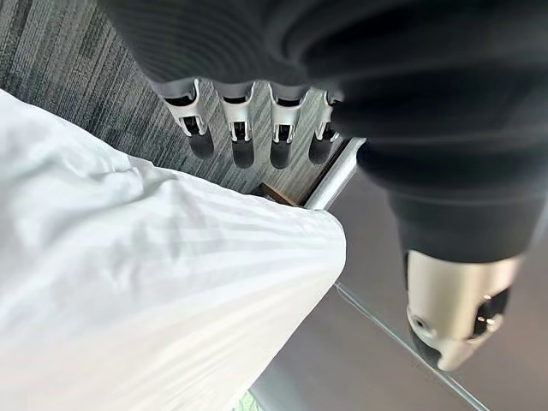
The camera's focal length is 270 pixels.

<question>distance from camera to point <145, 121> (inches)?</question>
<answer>30.7 inches.</answer>
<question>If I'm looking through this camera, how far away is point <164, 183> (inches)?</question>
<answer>14.5 inches.</answer>
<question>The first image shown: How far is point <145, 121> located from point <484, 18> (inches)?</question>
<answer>35.0 inches.</answer>
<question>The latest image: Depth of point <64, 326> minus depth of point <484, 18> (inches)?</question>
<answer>6.8 inches.</answer>
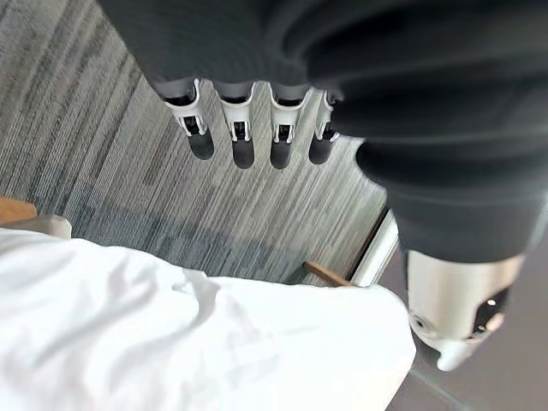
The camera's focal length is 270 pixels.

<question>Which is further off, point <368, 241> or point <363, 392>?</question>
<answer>Point <368, 241>.</answer>
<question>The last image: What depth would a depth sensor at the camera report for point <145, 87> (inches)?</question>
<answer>25.0 inches.</answer>
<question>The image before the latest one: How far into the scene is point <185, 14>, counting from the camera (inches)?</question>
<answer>2.4 inches.</answer>
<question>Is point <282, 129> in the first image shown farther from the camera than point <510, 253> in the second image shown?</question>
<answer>Yes.</answer>
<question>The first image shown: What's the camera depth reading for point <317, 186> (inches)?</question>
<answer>62.7 inches.</answer>
